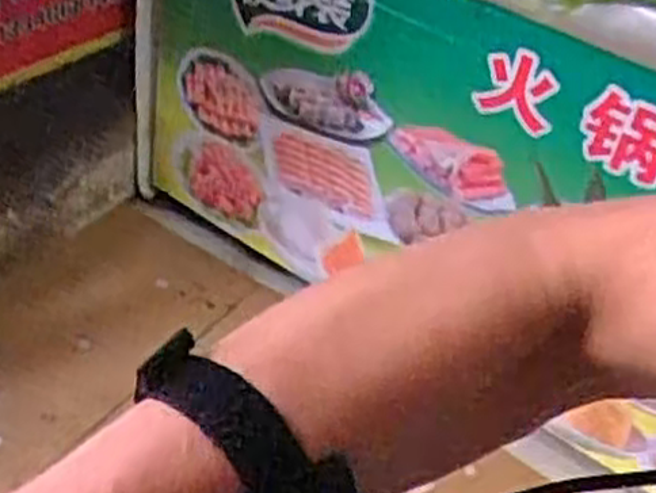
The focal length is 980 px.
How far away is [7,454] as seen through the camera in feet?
5.158

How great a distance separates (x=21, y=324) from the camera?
5.665 ft

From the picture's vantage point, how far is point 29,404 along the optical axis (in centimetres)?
161.1

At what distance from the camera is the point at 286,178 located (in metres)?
1.706

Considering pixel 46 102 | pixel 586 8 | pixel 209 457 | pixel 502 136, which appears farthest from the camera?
pixel 46 102

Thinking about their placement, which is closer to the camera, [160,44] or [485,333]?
[485,333]

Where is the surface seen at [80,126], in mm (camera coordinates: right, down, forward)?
(-461, -222, 1794)

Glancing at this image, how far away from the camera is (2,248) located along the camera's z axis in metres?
1.736

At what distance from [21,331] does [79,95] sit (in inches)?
17.35

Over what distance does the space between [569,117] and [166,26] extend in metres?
0.746

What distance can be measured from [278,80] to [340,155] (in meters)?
0.160

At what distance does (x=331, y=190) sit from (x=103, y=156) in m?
0.470

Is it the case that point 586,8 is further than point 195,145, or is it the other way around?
point 195,145

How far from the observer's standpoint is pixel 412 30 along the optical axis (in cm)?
140.1

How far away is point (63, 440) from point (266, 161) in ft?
1.889

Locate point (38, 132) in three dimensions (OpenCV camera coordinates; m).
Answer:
(-0.524, -0.206, 1.734)

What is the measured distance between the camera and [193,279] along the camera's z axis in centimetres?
185.0

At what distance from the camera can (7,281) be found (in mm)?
1735

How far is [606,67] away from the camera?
1.306m

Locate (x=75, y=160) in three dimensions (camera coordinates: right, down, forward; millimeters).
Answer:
(-473, -160, 1805)

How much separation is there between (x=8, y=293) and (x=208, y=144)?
0.447 metres

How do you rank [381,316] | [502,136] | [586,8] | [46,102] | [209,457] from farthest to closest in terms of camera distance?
[46,102]
[502,136]
[586,8]
[381,316]
[209,457]

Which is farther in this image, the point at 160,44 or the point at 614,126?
the point at 160,44
